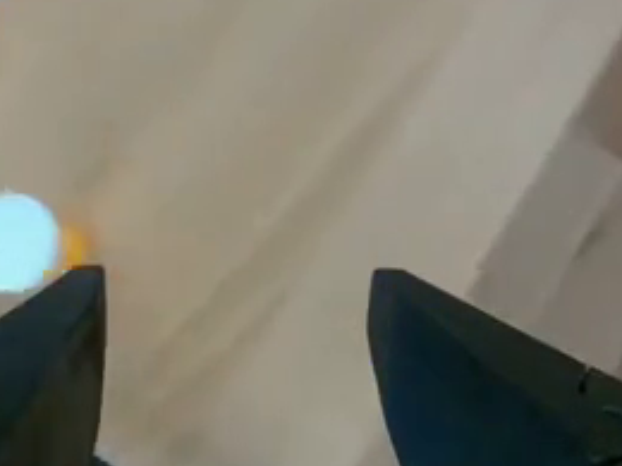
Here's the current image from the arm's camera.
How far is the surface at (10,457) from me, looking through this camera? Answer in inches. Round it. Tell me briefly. The depth is 2 in.
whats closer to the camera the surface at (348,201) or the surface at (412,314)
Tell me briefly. The nearer one is the surface at (412,314).
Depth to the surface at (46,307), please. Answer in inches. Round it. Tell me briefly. Roughly 3 in from the viewpoint.
